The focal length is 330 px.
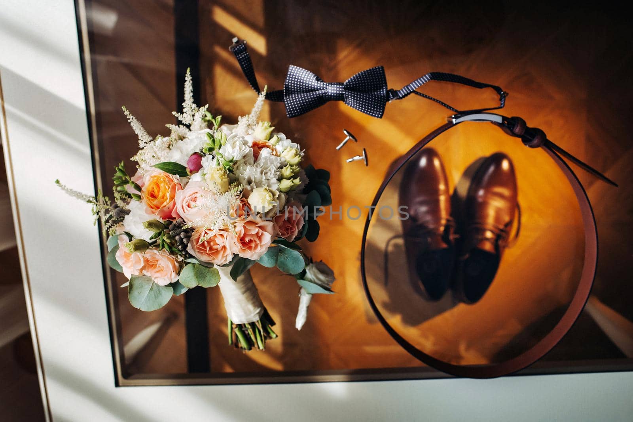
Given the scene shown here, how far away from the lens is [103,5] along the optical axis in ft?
2.31

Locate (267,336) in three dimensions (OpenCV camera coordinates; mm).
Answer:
(-110, 283, 744)

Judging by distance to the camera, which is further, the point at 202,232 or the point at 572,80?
the point at 572,80

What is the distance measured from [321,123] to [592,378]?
89 cm

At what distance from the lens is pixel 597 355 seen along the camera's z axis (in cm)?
80

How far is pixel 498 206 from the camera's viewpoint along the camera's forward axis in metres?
0.77

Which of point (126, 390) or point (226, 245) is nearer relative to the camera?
point (226, 245)

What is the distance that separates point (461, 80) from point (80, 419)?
119 centimetres

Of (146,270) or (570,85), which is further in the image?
(570,85)

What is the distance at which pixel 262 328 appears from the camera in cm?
72

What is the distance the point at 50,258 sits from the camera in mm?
772

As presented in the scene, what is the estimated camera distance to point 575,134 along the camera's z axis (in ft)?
2.47

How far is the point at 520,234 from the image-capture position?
79 centimetres

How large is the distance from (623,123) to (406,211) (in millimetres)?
529

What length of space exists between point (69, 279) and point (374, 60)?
34.0 inches

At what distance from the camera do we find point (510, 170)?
76cm

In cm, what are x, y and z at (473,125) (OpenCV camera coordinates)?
(36, -20, 76)

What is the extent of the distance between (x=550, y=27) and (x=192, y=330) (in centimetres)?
106

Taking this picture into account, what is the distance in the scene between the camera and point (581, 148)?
29.8 inches

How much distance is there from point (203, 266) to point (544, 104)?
31.4 inches

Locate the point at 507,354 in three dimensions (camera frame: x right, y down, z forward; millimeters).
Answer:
(468, 351, 809)
